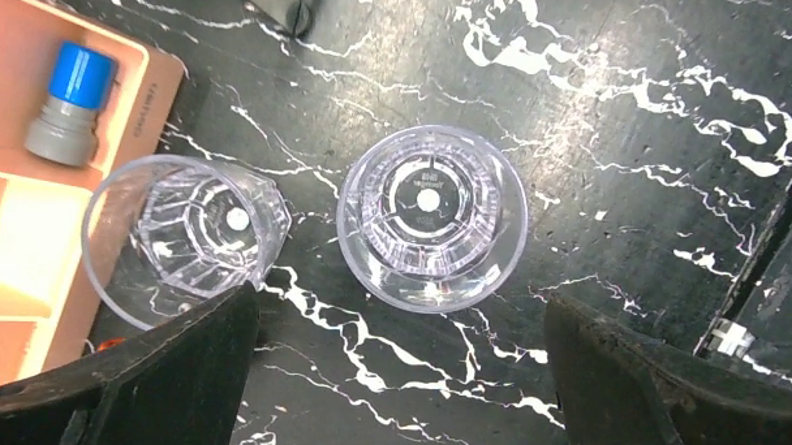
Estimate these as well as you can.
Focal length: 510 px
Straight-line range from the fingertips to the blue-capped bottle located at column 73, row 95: 24 centimetres.
